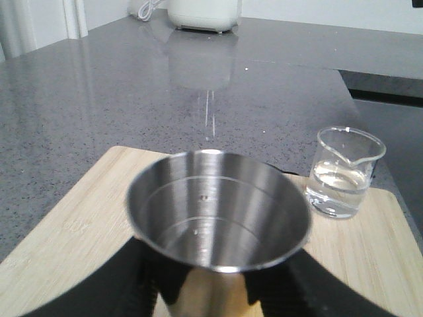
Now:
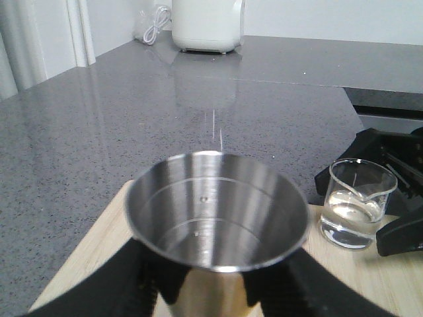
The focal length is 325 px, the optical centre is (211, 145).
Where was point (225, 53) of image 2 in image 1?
[221, 32]
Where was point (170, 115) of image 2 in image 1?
[161, 88]
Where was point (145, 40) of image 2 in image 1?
[139, 16]
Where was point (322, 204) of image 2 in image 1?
[308, 175]
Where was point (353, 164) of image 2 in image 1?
[341, 132]
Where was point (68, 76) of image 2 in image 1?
[58, 47]
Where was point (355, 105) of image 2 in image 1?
[350, 89]
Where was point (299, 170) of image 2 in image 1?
[288, 145]
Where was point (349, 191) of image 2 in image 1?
[337, 159]
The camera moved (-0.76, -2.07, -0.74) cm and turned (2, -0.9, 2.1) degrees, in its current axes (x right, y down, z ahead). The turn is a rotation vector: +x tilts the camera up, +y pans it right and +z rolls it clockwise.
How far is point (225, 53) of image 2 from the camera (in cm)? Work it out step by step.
Match in image 1: (221, 32)
Lens distortion: small
Without the rotation = (221, 32) rotated by (-2, 0.9, -2.1) degrees = (222, 44)
Parallax in y = 44 - 53 = -9 px, too small to triangulate
Estimated depth ~ 97.0 cm
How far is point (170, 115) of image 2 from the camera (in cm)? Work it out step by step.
Match in image 1: (161, 88)
Lens distortion: small
Without the rotation = (161, 88) rotated by (-2, 0.9, -2.1) degrees = (165, 102)
Parallax in y = 102 - 115 = -13 px
Pixels from centre = 102 - 145 = -43 px
Depth = (focal length * move down - pixels from centre * move ahead) / parallax = (325 * (-2.07) - (-43) * (-0.74)) / (-13) = (-672.75 - 31.82) / (-13) = -704.57 / (-13) = 54.2 cm
